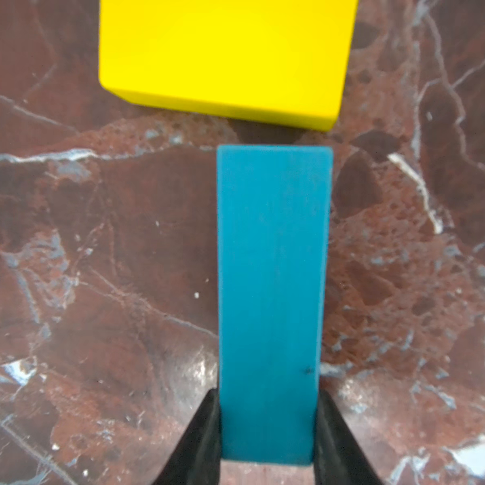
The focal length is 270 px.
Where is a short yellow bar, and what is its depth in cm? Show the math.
Position in the image: (225, 58)
Edge pixels: (99, 62), (347, 65)
Span in pixels = sqrt((347 - 99)**2 + (65 - 62)**2) = 248 px
Real span ~ 6.1 cm
Distance = focal length * real span / span in pixels = 270 * 6.1 / 248 = 6.6 cm
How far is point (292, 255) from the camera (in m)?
0.072
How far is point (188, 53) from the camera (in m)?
0.065
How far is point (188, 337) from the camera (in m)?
0.096
